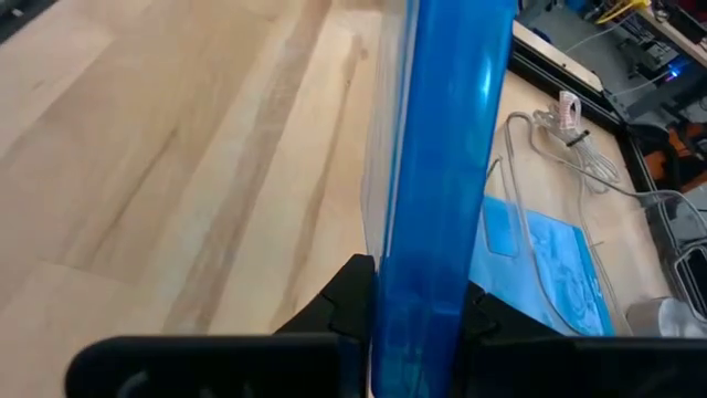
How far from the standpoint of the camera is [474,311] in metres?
0.07

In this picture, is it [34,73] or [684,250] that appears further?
[684,250]

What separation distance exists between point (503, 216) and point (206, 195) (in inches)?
10.82

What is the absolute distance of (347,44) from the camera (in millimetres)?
390

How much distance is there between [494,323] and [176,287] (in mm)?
193

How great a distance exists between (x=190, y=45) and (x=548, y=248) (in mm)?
382

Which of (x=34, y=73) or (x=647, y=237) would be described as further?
(x=647, y=237)

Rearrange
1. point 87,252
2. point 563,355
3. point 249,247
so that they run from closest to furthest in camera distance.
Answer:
point 563,355, point 87,252, point 249,247

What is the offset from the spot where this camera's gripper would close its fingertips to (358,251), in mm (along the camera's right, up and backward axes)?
(-9, -19, -164)

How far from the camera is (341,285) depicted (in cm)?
8.0

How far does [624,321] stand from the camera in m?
0.39

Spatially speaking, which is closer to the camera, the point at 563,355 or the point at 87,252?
the point at 563,355

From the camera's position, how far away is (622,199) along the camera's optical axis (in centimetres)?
51.3

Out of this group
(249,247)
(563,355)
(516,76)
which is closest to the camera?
(563,355)

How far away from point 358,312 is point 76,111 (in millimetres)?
249

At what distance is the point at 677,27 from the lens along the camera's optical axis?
1915mm

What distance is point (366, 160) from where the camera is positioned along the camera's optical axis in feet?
1.02

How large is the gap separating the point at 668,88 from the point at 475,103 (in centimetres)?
329.4

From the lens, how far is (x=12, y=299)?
0.561 feet

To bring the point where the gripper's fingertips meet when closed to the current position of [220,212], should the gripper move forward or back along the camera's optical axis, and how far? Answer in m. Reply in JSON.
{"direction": "forward", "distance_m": 0.128}

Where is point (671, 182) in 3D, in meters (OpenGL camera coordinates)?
(2.201, 0.128, -2.505)

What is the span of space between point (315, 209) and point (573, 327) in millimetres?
263

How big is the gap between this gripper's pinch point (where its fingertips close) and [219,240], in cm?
15.5

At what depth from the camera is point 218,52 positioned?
302 millimetres

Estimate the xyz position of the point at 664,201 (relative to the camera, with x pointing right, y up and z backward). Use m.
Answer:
(0.455, -0.001, -0.529)

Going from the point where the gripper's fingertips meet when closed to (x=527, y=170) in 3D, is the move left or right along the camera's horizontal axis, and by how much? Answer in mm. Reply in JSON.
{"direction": "right", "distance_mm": 196}

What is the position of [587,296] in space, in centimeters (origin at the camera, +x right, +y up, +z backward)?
(23.3, -9.7, -36.3)
